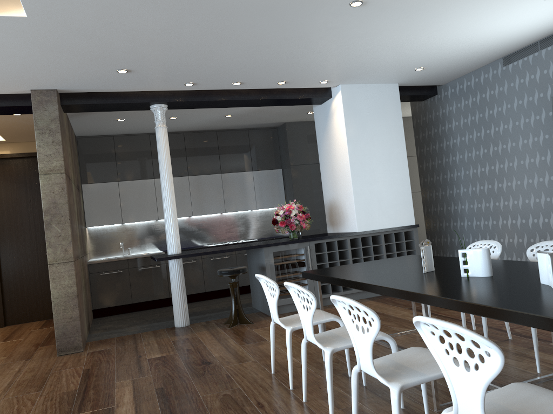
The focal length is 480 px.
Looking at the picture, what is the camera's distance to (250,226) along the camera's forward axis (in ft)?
30.3

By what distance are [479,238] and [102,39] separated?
5.57 metres

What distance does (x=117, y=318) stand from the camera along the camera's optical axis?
736 cm

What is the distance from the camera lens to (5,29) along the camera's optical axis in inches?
151

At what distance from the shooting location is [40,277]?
26.3 ft

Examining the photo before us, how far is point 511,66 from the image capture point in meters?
6.09

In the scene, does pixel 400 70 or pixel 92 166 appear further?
pixel 92 166

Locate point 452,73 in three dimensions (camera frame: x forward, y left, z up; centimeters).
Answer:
(672, -247, 188)

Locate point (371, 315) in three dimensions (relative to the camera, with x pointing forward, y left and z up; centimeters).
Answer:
(211, -42, -48)

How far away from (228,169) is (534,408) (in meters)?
7.42

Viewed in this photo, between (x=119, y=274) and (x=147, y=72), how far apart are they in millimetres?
3712

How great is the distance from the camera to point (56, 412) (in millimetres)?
3542

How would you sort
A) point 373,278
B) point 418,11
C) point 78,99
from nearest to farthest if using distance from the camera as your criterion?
point 373,278 → point 418,11 → point 78,99

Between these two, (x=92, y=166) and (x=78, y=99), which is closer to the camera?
(x=78, y=99)

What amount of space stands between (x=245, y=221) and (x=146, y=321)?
120 inches

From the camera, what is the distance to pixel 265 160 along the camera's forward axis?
29.7 ft

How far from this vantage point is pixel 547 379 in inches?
122

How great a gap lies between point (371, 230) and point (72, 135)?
4616mm

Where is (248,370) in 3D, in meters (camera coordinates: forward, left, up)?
(4.03, 0.23, -1.38)

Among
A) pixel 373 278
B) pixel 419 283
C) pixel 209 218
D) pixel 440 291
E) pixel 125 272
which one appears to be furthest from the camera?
pixel 209 218

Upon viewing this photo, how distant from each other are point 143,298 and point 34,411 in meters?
4.20

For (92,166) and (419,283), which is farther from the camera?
(92,166)

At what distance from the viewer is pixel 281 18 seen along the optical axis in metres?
4.23
